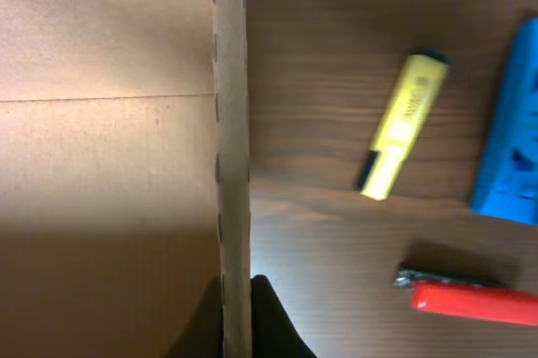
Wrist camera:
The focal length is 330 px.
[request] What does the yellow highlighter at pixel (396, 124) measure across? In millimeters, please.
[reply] 28 mm
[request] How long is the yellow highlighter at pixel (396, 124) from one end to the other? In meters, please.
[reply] 0.109 m
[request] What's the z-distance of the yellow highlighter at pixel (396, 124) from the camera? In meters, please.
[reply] 0.239 m
